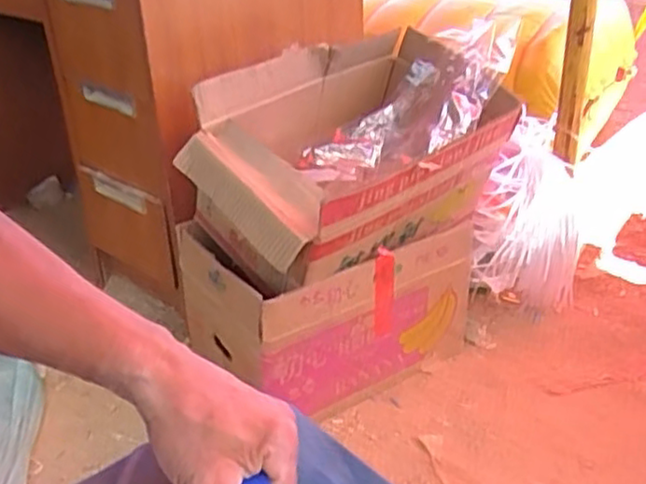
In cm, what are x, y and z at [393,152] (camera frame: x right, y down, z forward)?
(11.7, -14.9, 116.4)

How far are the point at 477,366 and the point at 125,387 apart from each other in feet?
2.964

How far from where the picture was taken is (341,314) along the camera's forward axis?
3.428 ft

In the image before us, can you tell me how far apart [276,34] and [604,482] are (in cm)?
87.1

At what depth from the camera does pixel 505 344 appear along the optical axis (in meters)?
1.260

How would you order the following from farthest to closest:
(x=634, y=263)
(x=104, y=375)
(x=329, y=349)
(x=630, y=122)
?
(x=630, y=122) → (x=634, y=263) → (x=329, y=349) → (x=104, y=375)

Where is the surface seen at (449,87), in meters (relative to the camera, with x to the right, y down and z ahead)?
(0.203, -0.249, 1.128)

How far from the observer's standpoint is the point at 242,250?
42.06 inches

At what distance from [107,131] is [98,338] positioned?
84.3cm

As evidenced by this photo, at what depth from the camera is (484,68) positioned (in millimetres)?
1098

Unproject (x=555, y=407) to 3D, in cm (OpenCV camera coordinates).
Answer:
(37.2, 26.4, 112.7)

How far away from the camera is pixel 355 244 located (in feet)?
3.216

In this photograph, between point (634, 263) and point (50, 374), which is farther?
point (634, 263)

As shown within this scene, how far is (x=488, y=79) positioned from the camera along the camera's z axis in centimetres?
110.8

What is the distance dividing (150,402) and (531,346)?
3.198 ft

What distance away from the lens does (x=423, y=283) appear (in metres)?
1.122

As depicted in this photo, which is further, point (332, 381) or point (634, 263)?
point (634, 263)

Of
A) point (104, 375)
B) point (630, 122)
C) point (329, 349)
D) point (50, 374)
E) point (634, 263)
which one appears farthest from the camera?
point (630, 122)

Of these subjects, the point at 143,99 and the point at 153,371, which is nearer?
the point at 153,371

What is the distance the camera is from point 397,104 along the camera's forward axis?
3.820ft

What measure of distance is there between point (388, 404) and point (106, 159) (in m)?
0.640

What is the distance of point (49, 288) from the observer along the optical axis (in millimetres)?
409

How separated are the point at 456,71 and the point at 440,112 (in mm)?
79
